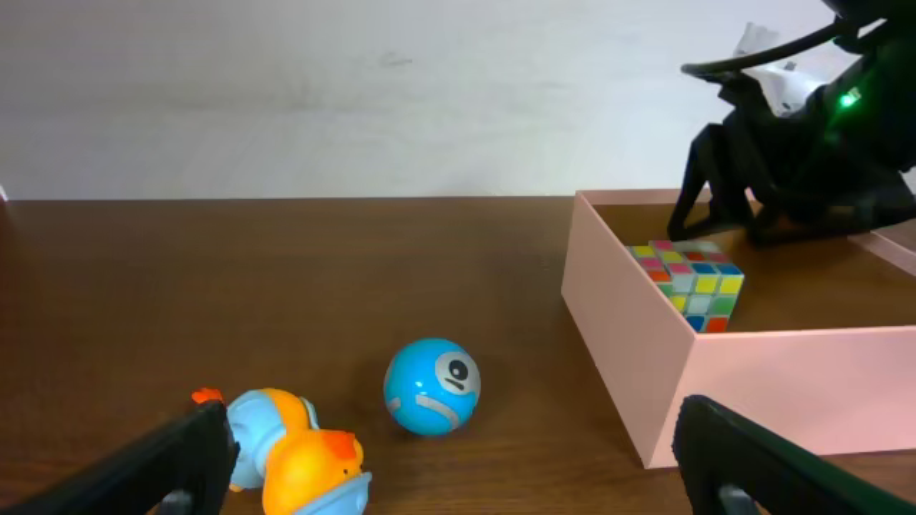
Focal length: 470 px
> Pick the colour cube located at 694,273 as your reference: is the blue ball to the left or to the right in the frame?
Left
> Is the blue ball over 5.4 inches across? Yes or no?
No
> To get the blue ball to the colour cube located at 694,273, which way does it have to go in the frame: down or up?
Up
